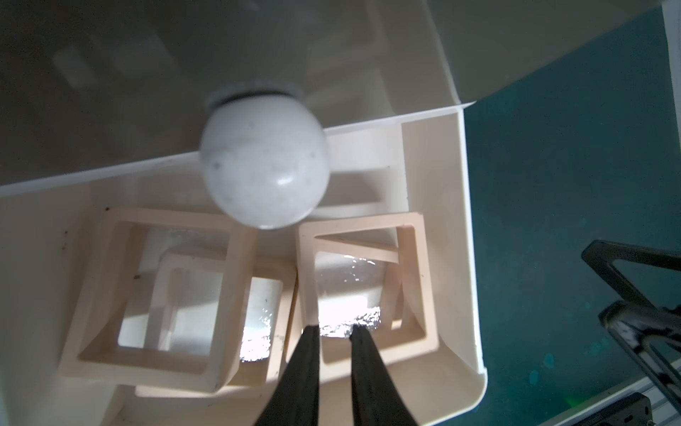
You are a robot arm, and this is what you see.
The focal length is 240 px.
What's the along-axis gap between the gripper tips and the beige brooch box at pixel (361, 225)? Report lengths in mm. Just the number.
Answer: 45
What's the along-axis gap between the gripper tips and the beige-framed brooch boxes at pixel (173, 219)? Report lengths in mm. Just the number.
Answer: 38
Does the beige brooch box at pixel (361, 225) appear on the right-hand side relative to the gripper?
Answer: Yes
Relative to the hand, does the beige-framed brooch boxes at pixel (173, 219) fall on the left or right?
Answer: left
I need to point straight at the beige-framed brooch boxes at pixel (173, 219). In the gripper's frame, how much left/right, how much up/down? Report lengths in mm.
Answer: left 79; up 32
